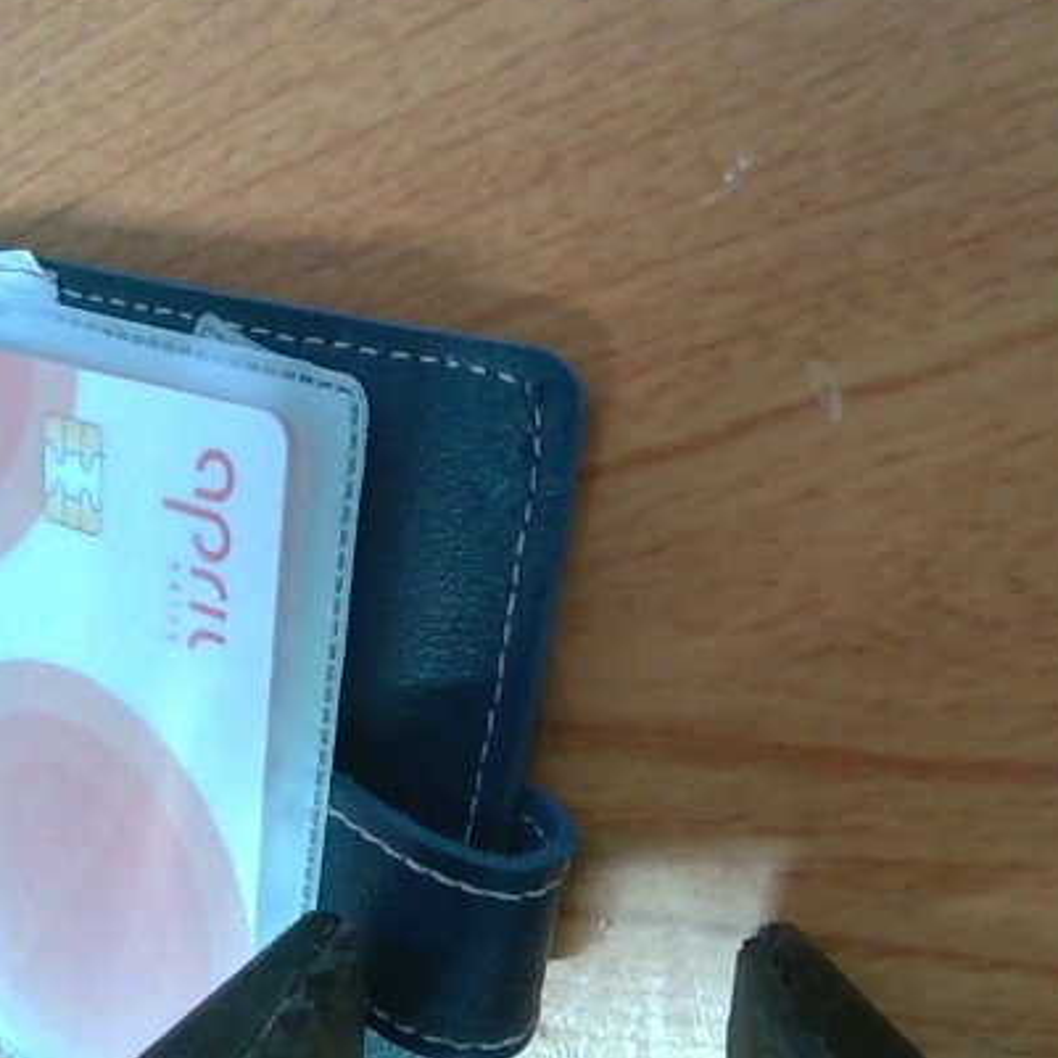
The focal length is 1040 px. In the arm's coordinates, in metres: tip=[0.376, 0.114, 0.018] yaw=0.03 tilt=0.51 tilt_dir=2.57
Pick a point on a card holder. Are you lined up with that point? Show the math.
Card holder: at (449, 853)
Spot straight below the gripper: (561, 961)
Offset right in the picture ≈ -0.008 m
Offset up in the picture ≈ 0.012 m
Picture right, in the arm's axes = (cos(yaw), sin(yaw)) = (cos(0.03), sin(0.03)) = (1.000, 0.030)
Picture up, in the arm's axes = (-sin(yaw), cos(yaw)) = (-0.030, 1.000)
Move = offset right × picture right + offset up × picture up = -0.008 × (1.000, 0.030) + 0.012 × (-0.030, 1.000) = (-0.008, 0.012) m
Target = tip + move = (0.376, 0.114) + (-0.008, 0.012) = (0.368, 0.126) m
Distance to move = √((-0.008)² + 0.012²) = 0.014 m
Lined up (within 0.02 m)? 0.014 < 0.02, so yes
